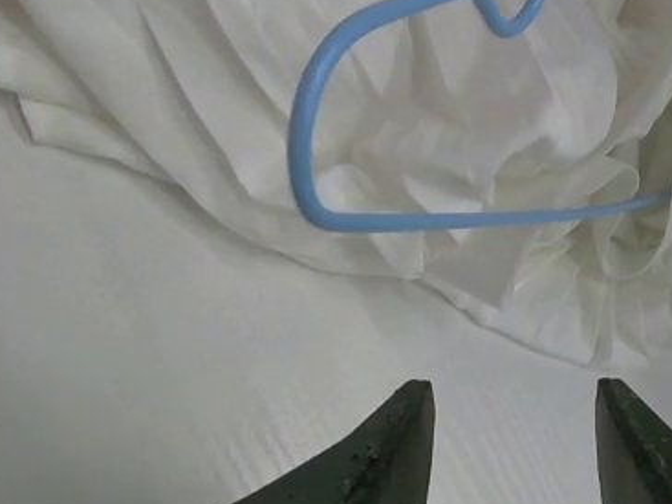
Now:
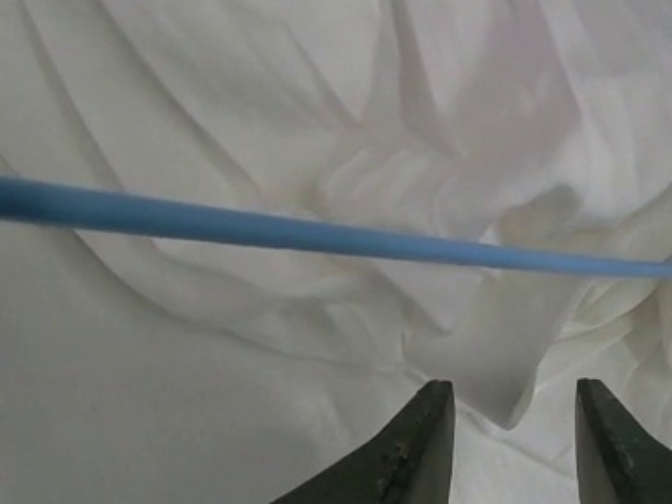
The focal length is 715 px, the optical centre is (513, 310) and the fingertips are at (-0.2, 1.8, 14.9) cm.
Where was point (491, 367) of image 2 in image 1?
[483, 273]
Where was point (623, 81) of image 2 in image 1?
[571, 70]
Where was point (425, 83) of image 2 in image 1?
[438, 72]
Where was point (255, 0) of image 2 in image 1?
[322, 17]
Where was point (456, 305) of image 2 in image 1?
[466, 227]
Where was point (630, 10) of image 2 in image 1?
[571, 22]
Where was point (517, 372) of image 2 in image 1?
[500, 277]
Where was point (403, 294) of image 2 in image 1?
[430, 222]
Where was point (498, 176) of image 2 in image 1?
[504, 133]
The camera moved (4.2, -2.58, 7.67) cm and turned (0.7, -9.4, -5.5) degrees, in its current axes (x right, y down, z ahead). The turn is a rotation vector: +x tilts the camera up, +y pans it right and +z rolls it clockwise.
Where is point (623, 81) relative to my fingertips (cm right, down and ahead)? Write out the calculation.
In image 1: (571, 70)
Lens distortion: small
Corrected for the turn = (571, 70) rotated by (-0.7, 9.4, 5.5) degrees = (714, 85)
Parallax in x = 714 - 623 = 91 px
Pixels from centre = 714 - 513 = 201 px
Depth = (focal length * move right - pixels from centre * move ahead) / parallax = (715 * 4.2 - 201 * 7.67) / 91 = (3003 - 1541.67) / 91 = 1461.33 / 91 = 16.1 cm
Right of the camera = (x - centre x) * depth / focal length = (623 - 513) * 16.1 / 715 = 2.5 cm
Down from the camera = (y - centre y) * depth / focal length = (81 - 310) * 16.1 / 715 = -5.2 cm
Offset = (right, down, depth) - fingertips = (2.5, -5.2, 16.1) - (-0.2, 1.8, 14.9) = (2.7, -7.0, 1.2) cm
Would closing now pinch that exact spot? no
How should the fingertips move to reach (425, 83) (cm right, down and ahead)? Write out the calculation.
In image 1: (438, 72)
Lens distortion: small
Corrected for the turn = (438, 72) rotated by (-0.7, 9.4, 5.5) degrees = (578, 81)
Parallax in x = 578 - 425 = 153 px
Pixels from centre = 578 - 513 = 65 px
Depth = (focal length * move right - pixels from centre * move ahead) / parallax = (715 * 4.2 - 65 * 7.67) / 153 = (3003 - 498.55) / 153 = 2504.45 / 153 = 16.4 cm
Right of the camera = (x - centre x) * depth / focal length = (425 - 513) * 16.4 / 715 = -2.0 cm
Down from the camera = (y - centre y) * depth / focal length = (83 - 310) * 16.4 / 715 = -5.2 cm
Offset = (right, down, depth) - fingertips = (-2.0, -5.2, 16.4) - (-0.2, 1.8, 14.9) = (-1.8, -7.0, 1.5) cm
Would closing now pinch that exact spot? no
